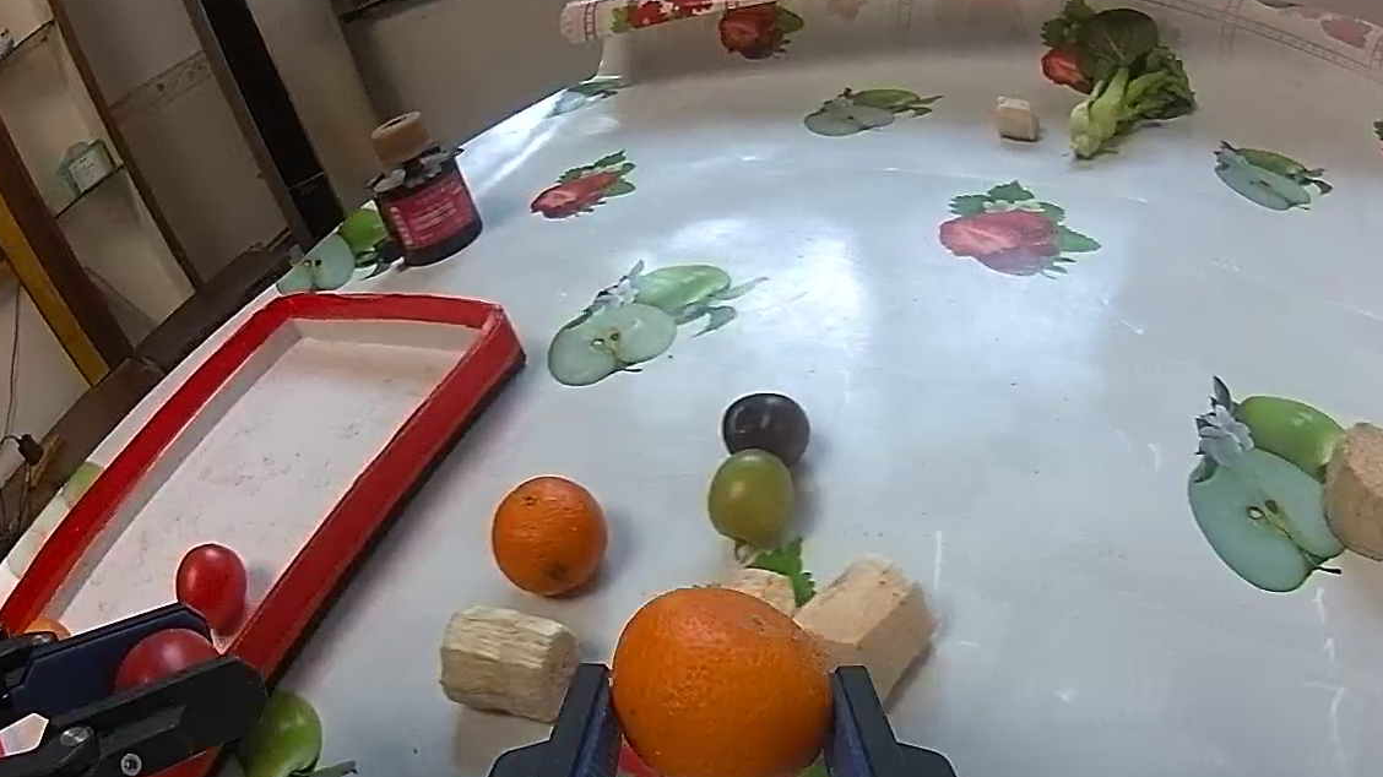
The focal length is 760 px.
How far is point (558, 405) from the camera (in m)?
0.30
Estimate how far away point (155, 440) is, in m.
0.33
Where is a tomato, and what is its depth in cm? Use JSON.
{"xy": [209, 580], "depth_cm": 23.9}
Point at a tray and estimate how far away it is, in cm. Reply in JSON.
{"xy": [379, 381], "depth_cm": 34.1}
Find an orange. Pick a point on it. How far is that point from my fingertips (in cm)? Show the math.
Where the fingertips would meet: pixel (722, 700), depth ~ 12.9 cm
Orange: pixel (720, 685), depth ~ 10.8 cm
Forward = object depth - fingertip depth = 10.8 - 12.9 = -2.1 cm
Right of the fingertips ~ -0.1 cm
Down from the fingertips ~ -0.8 cm
Total distance = sqrt(forward**2 + right**2 + down**2) = sqrt((-2.1)**2 + (-0.1)**2 + (-0.8)**2) = 2.2 cm
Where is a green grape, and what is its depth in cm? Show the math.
Location: (754, 485)
Opposite edges: (737, 539), (766, 451)
Apparent size = sqrt((766 - 737)**2 + (539 - 451)**2) = 93 px
Real size ~ 2.7 cm
Distance = focal length * real size / apparent size = 760 * 2.7 / 93 = 22.1 cm
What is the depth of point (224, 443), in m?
0.34
